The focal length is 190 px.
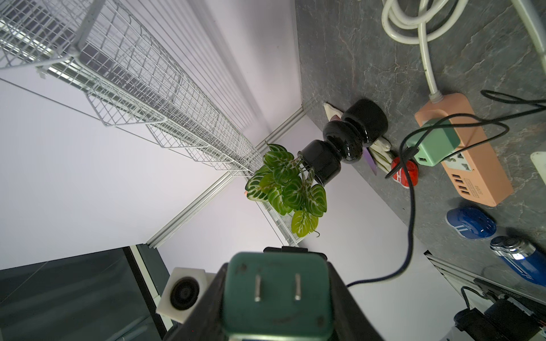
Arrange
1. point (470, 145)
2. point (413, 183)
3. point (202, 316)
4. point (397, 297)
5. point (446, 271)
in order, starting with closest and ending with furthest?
1. point (202, 316)
2. point (470, 145)
3. point (413, 183)
4. point (446, 271)
5. point (397, 297)

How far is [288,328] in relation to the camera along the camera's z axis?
0.219 ft

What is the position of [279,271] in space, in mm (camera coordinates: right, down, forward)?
(2, 39, 75)

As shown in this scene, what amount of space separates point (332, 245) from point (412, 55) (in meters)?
0.688

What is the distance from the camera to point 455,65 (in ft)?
0.723

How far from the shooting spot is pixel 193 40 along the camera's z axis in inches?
14.90

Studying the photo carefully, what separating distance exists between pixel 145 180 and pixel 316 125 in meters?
0.656

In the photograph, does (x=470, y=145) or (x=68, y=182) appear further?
(x=68, y=182)

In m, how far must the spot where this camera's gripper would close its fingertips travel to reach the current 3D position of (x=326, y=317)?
0.033

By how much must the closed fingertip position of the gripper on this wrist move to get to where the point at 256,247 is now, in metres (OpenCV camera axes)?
(-0.076, 0.282, 0.738)

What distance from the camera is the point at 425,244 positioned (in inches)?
25.82

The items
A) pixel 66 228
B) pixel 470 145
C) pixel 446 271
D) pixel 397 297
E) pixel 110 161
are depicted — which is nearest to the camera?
pixel 470 145

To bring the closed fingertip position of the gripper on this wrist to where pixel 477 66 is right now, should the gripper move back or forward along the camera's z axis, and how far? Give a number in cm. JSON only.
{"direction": "forward", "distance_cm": 10.9}

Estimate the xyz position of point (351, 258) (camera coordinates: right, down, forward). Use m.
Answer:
(0.309, 0.344, 0.761)

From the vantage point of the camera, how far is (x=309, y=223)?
12.97 inches

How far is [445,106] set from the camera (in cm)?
23.7

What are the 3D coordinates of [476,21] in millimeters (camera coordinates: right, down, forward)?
(194, -129, 182)

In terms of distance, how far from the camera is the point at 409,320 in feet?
2.281

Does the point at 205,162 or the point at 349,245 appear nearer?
the point at 205,162

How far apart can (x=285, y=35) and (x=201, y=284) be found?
548 millimetres

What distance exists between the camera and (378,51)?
0.984 ft

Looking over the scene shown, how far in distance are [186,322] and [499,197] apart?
0.384m

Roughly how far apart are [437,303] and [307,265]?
0.938 meters

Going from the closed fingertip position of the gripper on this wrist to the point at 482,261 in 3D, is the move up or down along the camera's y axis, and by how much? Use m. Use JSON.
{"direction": "down", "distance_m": 0.152}

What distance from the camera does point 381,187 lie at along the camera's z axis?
660mm

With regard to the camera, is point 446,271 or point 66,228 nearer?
point 66,228

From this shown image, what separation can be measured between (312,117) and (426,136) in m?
0.590
